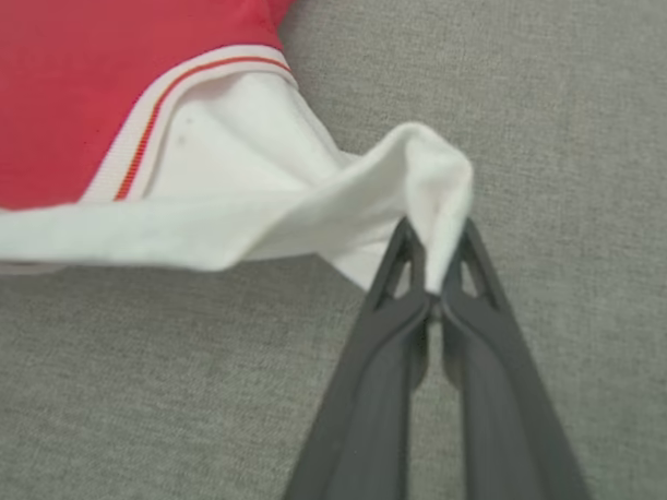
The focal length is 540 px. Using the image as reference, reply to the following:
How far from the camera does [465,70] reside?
8.33 inches

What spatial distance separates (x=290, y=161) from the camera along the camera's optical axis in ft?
0.530

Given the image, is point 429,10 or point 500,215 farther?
point 429,10

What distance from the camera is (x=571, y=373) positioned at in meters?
0.154

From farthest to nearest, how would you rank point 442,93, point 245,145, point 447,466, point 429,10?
point 429,10 → point 442,93 → point 245,145 → point 447,466

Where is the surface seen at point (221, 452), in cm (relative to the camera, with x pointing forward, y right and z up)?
(15.8, -3.0, -5.5)

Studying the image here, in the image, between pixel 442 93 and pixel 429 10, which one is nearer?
pixel 442 93

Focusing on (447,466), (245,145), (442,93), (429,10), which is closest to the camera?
(447,466)

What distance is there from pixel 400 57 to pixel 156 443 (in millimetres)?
164

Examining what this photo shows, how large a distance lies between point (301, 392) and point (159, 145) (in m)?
0.089

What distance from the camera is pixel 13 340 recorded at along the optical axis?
17.9 cm

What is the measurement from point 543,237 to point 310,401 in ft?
0.298

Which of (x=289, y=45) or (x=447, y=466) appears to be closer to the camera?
(x=447, y=466)

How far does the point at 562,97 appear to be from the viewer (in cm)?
20.0

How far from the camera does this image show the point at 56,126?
8.18 inches

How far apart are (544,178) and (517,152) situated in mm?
15

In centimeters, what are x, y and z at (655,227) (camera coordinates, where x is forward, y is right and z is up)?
(17.1, 11.2, 0.7)

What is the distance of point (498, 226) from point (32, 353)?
14.9 cm

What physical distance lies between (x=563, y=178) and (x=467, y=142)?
3.8 cm

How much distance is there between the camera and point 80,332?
17.7 cm

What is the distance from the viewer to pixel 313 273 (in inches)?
6.94

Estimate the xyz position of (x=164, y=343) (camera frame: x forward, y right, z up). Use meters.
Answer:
(0.173, -0.049, -0.027)

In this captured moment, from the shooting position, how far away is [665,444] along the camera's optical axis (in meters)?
0.143
